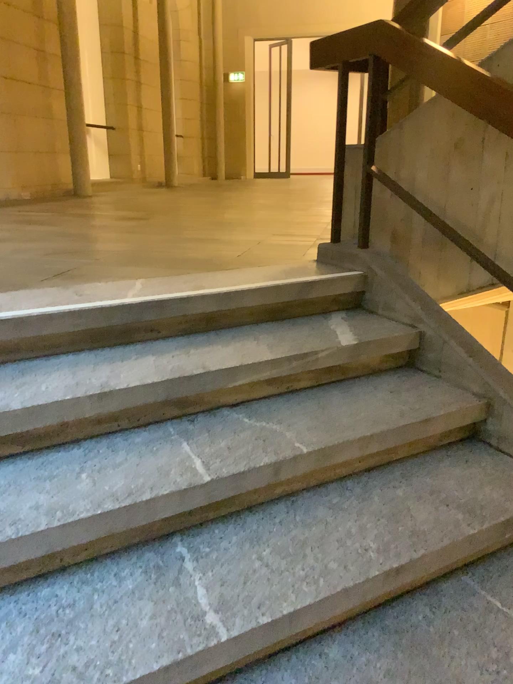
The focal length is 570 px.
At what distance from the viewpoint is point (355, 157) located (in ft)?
8.47

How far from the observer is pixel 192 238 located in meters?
3.20

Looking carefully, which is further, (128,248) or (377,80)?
(128,248)

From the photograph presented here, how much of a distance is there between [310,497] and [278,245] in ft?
5.41

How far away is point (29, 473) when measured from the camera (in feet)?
4.65

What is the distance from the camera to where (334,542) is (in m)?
1.40

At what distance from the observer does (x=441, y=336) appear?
2.04 m

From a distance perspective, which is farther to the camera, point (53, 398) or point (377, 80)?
point (377, 80)

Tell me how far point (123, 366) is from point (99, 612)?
72 centimetres

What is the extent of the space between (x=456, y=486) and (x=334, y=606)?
0.57 metres

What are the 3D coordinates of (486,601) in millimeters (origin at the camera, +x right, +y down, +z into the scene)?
(580, 670, 1426)

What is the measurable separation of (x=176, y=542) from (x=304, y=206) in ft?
11.1

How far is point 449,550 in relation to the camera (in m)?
1.45

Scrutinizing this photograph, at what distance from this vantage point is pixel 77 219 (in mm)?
3906

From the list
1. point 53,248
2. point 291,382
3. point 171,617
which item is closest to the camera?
point 171,617

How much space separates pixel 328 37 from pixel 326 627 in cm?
210

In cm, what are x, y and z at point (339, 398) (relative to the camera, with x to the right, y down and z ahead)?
(28, 21, 188)

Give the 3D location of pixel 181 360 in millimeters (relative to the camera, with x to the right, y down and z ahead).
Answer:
(-228, 81, 1758)

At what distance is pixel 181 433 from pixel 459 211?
1315 mm

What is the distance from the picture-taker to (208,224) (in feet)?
12.1

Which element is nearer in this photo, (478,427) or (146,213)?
(478,427)

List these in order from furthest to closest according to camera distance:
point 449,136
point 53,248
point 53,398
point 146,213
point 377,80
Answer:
point 146,213 → point 53,248 → point 377,80 → point 449,136 → point 53,398

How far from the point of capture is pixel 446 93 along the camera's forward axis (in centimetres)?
185
